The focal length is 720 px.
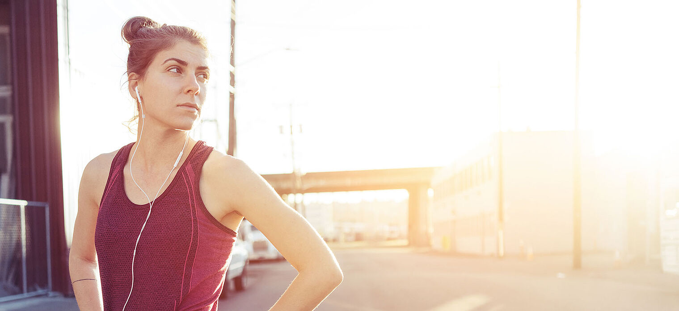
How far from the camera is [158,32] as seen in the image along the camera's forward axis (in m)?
2.22

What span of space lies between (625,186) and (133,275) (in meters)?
33.3

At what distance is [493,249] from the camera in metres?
43.2

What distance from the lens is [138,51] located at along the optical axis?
7.33 ft

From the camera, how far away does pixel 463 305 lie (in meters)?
12.7

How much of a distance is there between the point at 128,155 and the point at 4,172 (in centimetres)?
1207

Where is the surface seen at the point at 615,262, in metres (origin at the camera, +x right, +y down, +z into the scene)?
(9.89, 3.85, 26.00)

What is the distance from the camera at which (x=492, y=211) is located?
146ft

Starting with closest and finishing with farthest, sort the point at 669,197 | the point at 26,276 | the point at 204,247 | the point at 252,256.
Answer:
the point at 204,247 < the point at 26,276 < the point at 669,197 < the point at 252,256

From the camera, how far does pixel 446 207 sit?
232 feet

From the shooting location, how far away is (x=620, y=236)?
104 feet

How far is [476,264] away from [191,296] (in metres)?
29.8

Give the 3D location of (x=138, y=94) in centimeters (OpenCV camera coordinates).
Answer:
(-64, -19, 229)

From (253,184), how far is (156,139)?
0.43 metres

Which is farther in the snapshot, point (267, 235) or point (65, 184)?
point (65, 184)

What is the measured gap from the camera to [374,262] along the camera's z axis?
35250 mm

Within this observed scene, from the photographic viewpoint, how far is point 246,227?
3697 cm

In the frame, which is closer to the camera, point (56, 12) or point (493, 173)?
point (56, 12)

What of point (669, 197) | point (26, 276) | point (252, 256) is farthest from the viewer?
point (252, 256)

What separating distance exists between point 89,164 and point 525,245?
40673 mm

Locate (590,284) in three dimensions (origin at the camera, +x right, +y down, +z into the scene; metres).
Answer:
(6.32, 3.25, 18.28)

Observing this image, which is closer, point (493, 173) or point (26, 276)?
point (26, 276)

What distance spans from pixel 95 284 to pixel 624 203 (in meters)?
33.2
